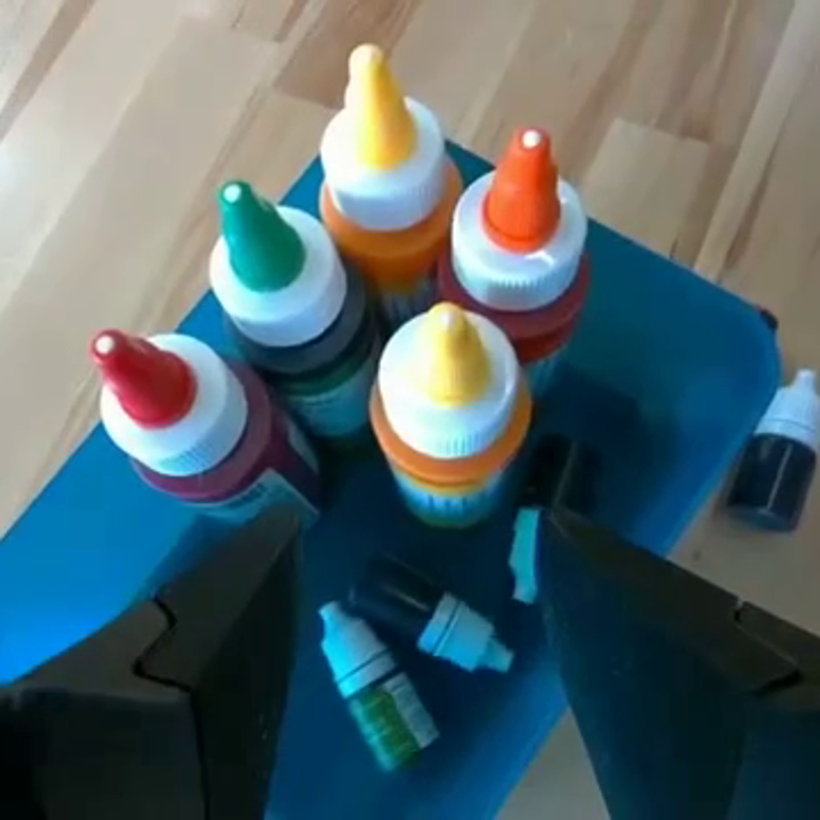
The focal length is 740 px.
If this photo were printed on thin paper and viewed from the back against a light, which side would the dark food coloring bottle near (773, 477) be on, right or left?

left

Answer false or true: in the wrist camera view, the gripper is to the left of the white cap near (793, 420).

true

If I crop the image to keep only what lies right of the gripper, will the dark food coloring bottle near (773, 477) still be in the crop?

yes

